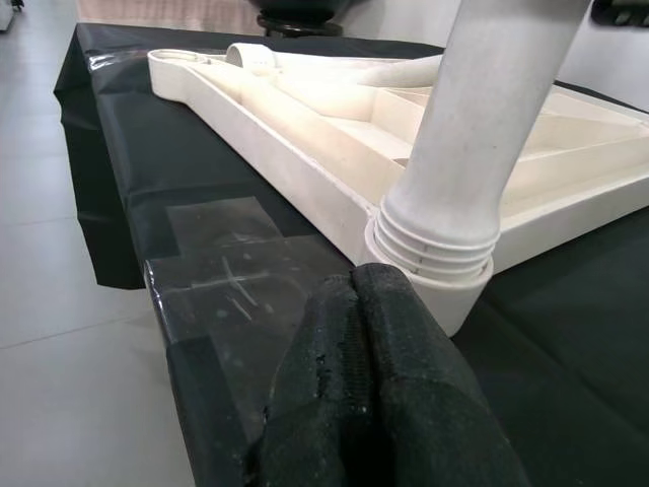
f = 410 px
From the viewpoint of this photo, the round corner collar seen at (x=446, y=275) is 14.9 centimetres away.
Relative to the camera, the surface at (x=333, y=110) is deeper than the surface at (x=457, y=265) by 23.6 centimetres.
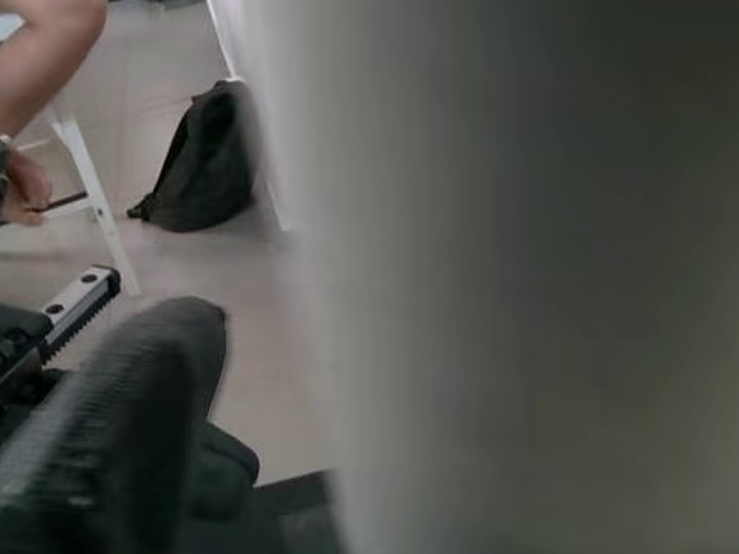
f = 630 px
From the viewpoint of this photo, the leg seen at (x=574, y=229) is 5.3 centimetres away.
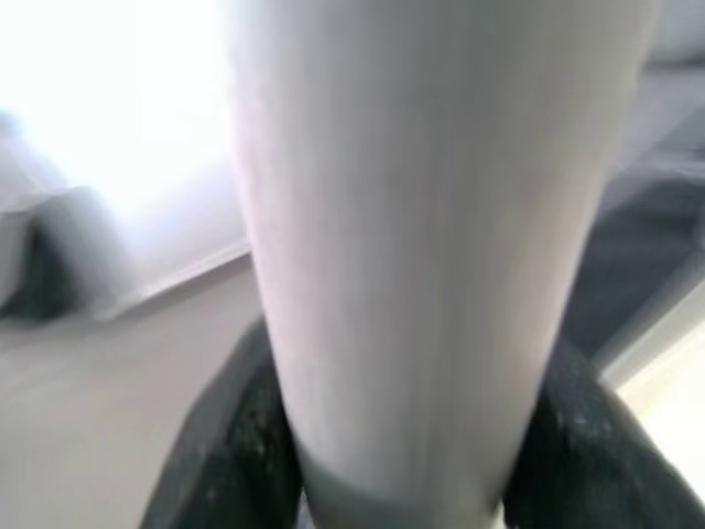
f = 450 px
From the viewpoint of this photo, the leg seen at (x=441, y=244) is 4.7 centimetres away.
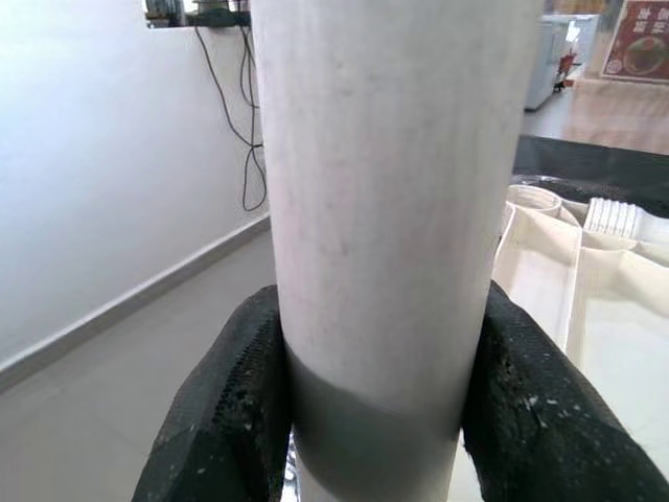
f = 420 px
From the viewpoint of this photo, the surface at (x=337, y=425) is 6.9 centimetres away.
